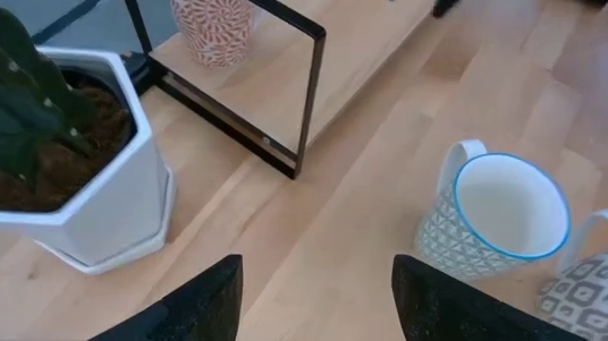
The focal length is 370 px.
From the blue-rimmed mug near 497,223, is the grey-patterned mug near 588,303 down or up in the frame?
down

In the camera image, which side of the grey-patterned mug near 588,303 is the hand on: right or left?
left

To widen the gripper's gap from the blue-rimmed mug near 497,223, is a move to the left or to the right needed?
left

